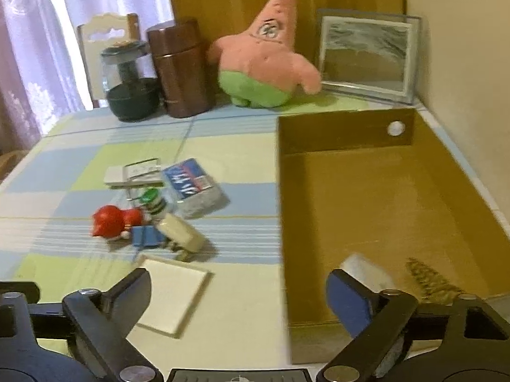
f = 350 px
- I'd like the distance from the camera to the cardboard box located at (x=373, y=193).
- 16.6 inches.
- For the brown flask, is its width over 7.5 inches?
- No.
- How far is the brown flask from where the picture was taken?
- 24.4 inches.
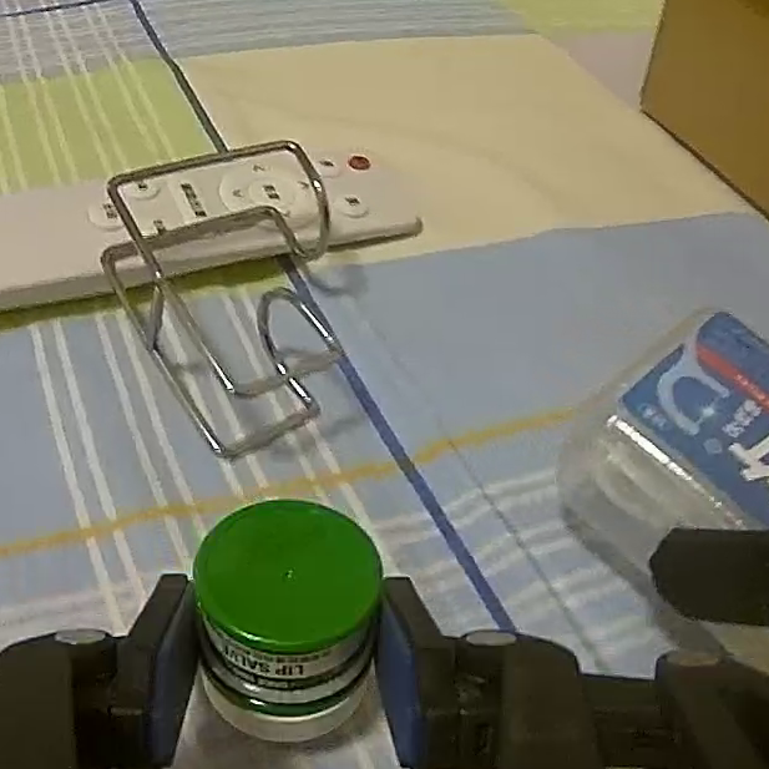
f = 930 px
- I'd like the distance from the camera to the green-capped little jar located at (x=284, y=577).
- 5.5 inches.
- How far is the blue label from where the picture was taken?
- 6.8 inches.
